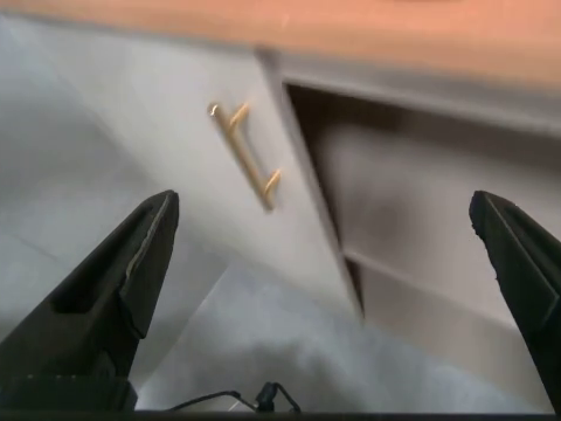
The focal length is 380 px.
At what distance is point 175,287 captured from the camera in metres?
0.929

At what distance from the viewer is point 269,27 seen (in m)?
0.222

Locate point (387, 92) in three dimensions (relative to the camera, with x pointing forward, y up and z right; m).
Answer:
(0.253, 0.080, 0.073)

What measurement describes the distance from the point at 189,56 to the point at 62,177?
0.424m

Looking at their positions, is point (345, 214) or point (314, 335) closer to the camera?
point (345, 214)

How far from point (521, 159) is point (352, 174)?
0.841ft

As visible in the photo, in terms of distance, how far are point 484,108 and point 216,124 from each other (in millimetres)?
209

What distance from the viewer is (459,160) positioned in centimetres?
58.4

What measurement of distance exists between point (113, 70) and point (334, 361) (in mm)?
721

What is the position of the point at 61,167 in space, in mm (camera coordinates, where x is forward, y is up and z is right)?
(630, 69, -353)

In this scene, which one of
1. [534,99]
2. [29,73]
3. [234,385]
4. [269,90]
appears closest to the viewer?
[534,99]

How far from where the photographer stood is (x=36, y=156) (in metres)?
0.596

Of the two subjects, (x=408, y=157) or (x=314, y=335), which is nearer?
(x=408, y=157)

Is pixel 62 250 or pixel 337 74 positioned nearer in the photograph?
pixel 337 74

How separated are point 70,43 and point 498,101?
0.441 metres

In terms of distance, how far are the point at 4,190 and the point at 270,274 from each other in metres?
0.499

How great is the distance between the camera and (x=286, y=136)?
350mm

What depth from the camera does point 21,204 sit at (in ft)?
1.990

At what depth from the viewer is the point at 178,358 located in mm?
971

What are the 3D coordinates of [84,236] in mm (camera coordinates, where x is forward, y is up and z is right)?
(704, -48, -353)

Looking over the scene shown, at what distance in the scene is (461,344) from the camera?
0.679 m

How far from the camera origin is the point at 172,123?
46.5 centimetres

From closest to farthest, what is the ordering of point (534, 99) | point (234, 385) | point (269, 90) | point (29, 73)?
point (534, 99) → point (269, 90) → point (29, 73) → point (234, 385)
